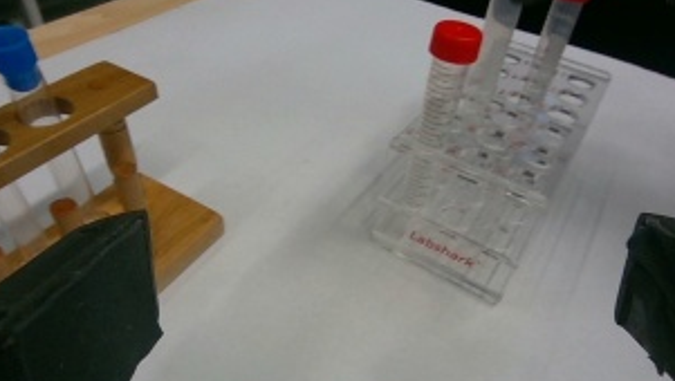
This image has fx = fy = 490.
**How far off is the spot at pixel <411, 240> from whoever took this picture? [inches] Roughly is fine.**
Somewhere near 11 in.

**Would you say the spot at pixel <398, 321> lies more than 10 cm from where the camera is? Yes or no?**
yes

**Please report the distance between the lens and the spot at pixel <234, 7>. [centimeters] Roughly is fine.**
Estimated at 51 cm.

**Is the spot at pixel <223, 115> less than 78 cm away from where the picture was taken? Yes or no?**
yes

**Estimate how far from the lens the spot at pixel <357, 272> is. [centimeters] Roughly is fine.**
Maybe 27 cm.

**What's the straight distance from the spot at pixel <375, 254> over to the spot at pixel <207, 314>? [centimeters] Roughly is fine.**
Roughly 10 cm.

